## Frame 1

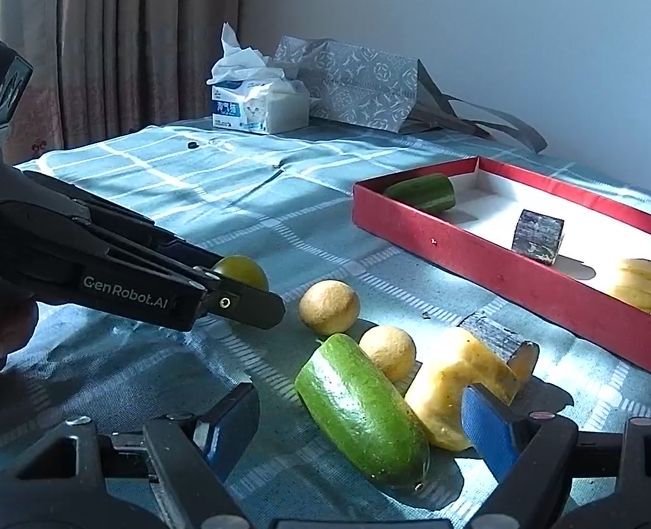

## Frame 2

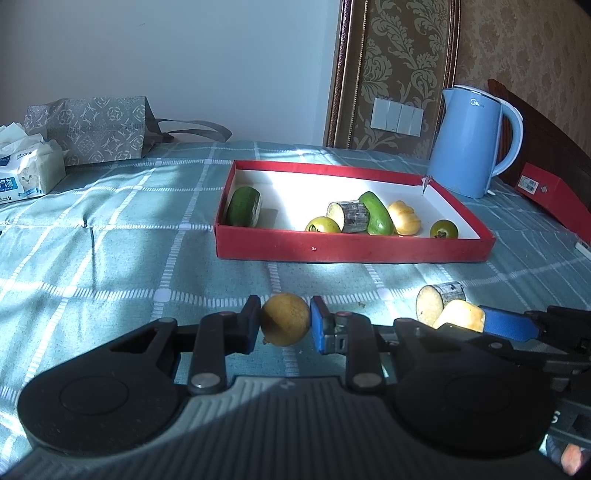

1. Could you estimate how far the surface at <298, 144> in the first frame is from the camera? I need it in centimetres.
~60.3 centimetres.
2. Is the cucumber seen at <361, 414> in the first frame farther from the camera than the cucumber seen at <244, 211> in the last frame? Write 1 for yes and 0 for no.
0
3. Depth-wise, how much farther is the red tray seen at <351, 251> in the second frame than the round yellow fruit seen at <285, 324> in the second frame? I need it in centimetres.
~11.3 centimetres.
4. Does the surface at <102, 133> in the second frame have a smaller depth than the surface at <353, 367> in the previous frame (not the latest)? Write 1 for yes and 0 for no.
0
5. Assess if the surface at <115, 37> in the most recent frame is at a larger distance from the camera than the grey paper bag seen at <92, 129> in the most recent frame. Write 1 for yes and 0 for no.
1
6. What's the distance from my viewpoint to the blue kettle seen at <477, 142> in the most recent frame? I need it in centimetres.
~44.5 centimetres.
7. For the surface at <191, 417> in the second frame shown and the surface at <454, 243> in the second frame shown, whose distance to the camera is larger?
The surface at <454, 243> in the second frame shown.
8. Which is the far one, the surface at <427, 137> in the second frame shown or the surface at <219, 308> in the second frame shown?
The surface at <427, 137> in the second frame shown.
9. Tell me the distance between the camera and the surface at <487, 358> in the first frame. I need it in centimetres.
~16.5 centimetres.
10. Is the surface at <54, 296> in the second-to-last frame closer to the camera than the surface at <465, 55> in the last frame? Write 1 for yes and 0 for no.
1
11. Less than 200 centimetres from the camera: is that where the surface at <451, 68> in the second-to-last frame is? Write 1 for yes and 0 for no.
1
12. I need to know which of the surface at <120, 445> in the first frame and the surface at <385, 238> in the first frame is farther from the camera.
The surface at <385, 238> in the first frame.
